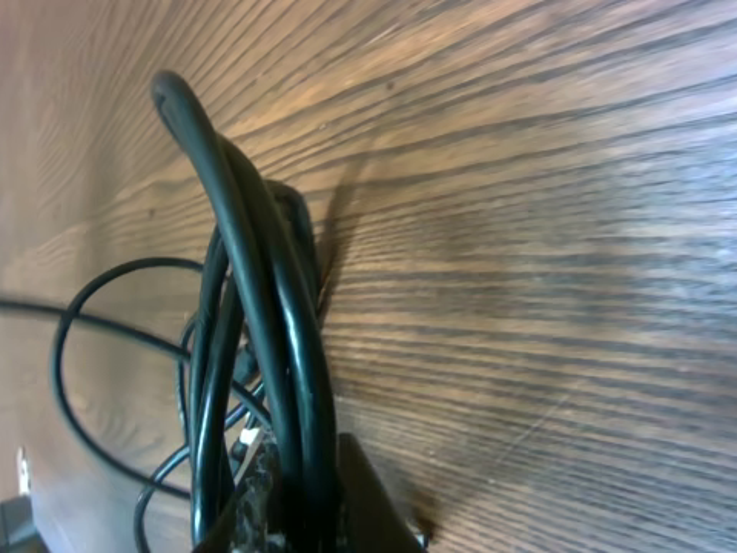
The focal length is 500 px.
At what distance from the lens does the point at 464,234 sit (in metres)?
0.14

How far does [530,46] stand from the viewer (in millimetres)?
121

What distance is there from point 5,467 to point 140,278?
2.220 ft

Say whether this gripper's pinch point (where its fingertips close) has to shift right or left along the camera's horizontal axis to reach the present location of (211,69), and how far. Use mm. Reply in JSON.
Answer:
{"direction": "left", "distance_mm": 65}

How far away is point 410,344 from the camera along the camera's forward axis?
0.516ft

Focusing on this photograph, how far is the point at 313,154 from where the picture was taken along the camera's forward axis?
0.18 m

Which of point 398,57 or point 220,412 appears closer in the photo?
point 220,412

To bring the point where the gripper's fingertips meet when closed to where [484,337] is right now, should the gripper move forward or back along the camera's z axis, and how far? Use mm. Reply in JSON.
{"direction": "forward", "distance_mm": 43}

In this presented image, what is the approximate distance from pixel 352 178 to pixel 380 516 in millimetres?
122

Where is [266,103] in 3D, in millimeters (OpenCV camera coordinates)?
(-41, -70, 198)

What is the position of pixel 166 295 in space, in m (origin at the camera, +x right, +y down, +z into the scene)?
(-0.121, 0.011, 0.288)

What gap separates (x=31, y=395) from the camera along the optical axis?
659 mm

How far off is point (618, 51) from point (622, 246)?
41mm

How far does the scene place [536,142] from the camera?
0.402ft

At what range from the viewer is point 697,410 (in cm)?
10.5

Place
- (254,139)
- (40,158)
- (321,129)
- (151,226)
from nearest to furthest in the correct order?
(321,129) → (254,139) → (151,226) → (40,158)

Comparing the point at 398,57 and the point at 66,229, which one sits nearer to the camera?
the point at 398,57

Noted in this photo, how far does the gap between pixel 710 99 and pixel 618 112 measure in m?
0.02

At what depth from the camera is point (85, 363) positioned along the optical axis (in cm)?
43.8

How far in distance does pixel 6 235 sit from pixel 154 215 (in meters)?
0.57

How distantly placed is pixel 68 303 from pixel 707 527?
50.4 cm

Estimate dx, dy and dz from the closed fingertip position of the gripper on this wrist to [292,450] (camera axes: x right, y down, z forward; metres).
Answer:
(-0.004, -0.007, -0.018)

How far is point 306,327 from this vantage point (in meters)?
0.08

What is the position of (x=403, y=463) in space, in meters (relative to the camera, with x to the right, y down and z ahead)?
(0.011, 0.061, 0.165)

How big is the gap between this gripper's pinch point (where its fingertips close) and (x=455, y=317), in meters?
0.06

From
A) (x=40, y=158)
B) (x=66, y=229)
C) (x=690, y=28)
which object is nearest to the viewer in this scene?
(x=690, y=28)

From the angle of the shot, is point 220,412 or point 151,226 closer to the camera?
point 220,412
